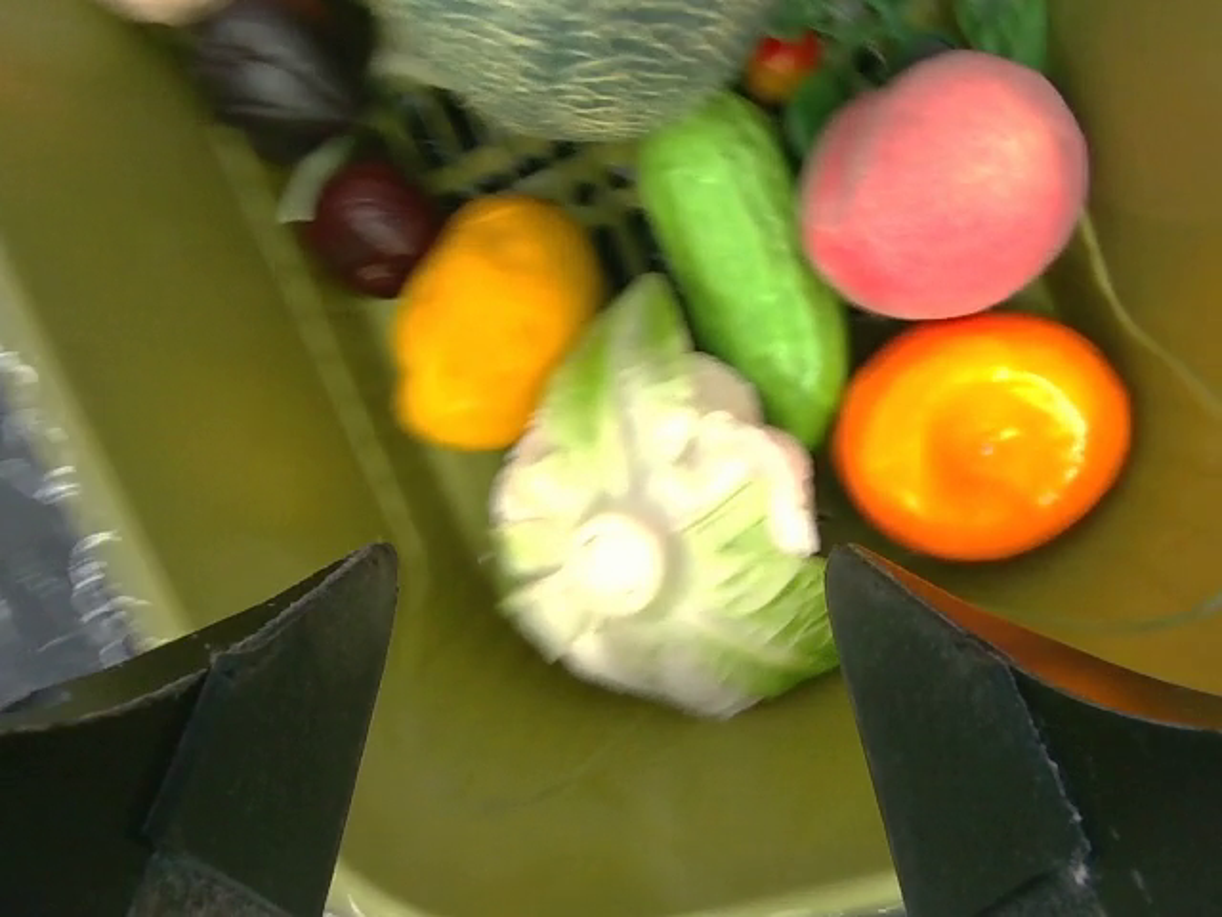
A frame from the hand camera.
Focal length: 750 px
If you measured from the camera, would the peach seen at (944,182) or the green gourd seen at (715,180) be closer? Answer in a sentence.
Looking at the peach seen at (944,182) and the green gourd seen at (715,180), what sits nearer the lens is the peach.
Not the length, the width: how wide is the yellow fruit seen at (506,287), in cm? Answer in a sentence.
The yellow fruit seen at (506,287) has a width of 5.7cm.
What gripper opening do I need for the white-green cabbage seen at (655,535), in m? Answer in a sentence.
The breadth of the white-green cabbage seen at (655,535) is about 0.110m.
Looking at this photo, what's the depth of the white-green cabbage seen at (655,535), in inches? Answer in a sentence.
The white-green cabbage seen at (655,535) has a depth from the camera of 8.6in.
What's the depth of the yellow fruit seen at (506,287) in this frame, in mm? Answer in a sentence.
Seen from the camera, the yellow fruit seen at (506,287) lies at a depth of 241mm.
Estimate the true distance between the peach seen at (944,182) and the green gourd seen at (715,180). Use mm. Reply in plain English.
Straight-line distance, the peach seen at (944,182) to the green gourd seen at (715,180): 71mm.
